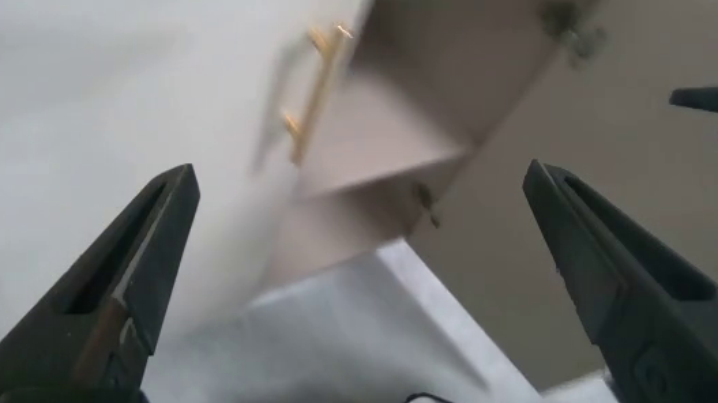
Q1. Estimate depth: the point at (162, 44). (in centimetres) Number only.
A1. 23.6

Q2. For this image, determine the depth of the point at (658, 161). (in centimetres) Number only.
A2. 56.7

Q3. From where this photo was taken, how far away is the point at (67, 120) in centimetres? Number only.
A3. 24.3

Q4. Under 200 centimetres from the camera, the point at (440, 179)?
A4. Yes

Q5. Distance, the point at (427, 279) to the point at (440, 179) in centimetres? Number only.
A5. 31.4

